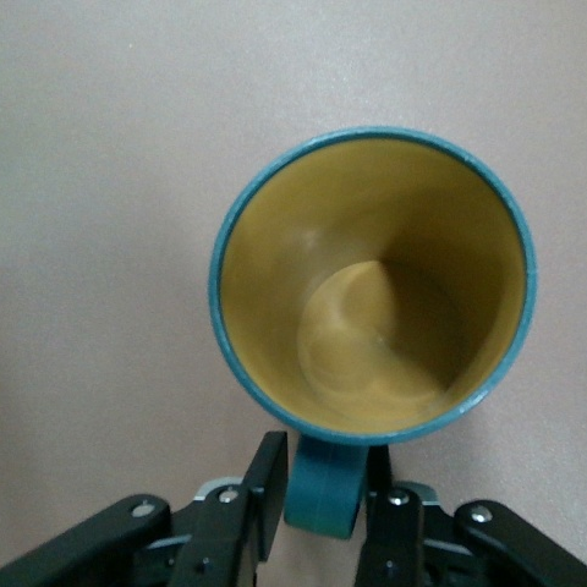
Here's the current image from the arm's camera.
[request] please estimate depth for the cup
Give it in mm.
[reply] 213 mm.
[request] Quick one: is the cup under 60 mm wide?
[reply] Nope.
